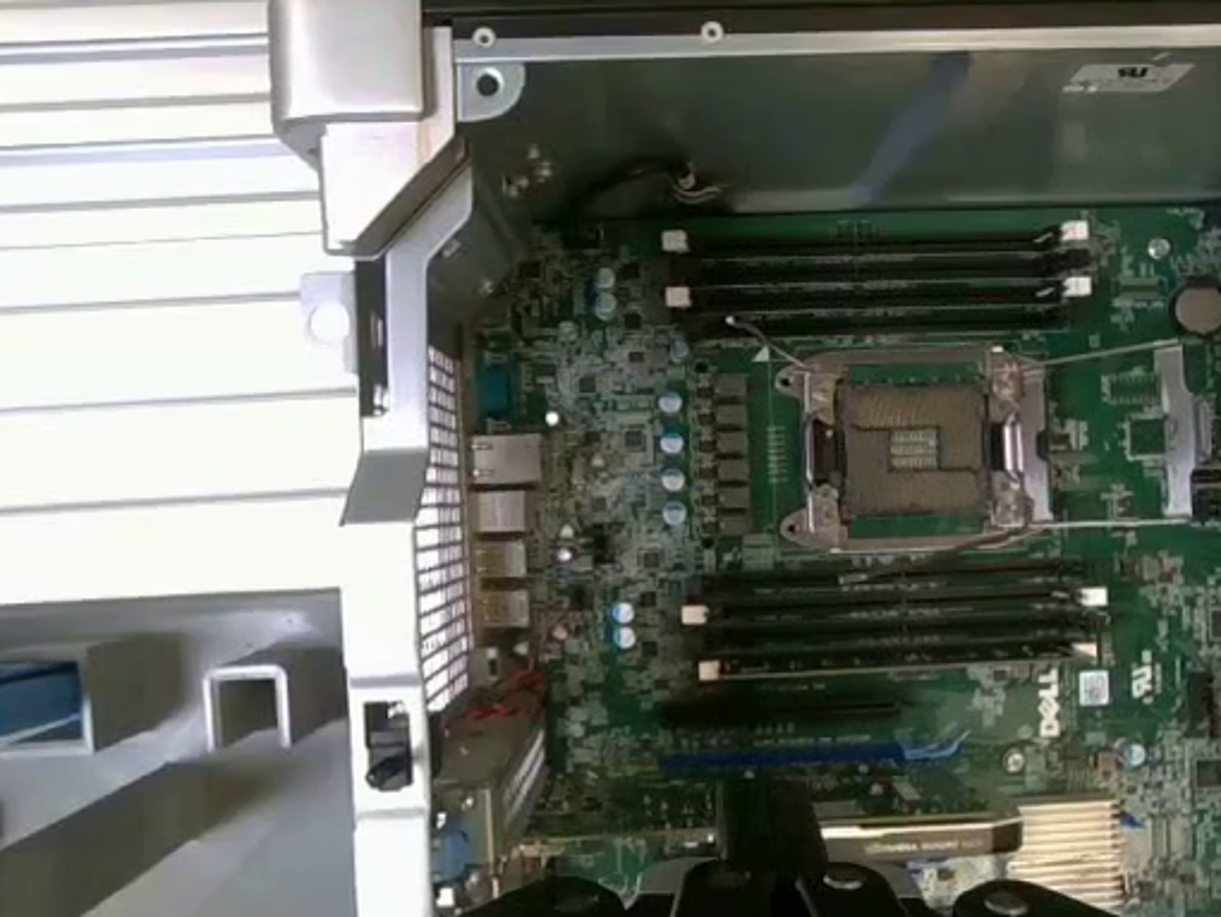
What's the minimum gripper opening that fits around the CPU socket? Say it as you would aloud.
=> Four inches
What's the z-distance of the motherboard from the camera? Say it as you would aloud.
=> Fourteen inches
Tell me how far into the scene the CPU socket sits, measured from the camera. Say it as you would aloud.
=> Fourteen inches
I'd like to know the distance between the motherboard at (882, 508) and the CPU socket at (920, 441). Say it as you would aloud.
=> One inch
